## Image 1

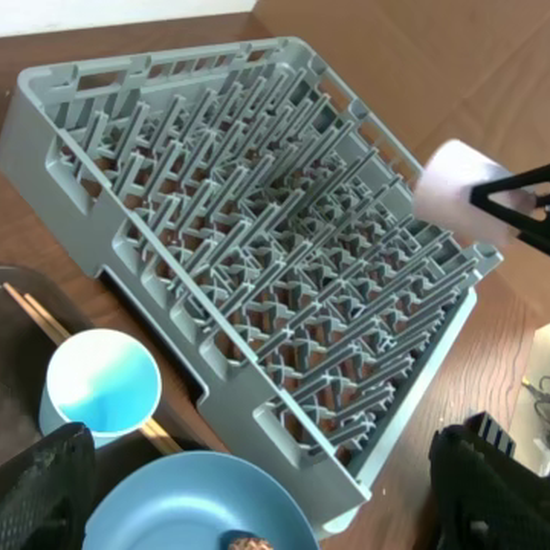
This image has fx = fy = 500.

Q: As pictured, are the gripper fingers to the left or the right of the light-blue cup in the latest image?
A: right
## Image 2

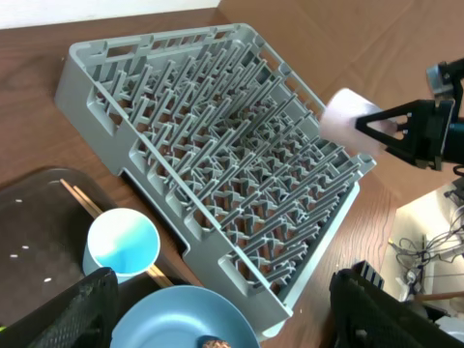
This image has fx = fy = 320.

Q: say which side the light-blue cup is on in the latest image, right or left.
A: left
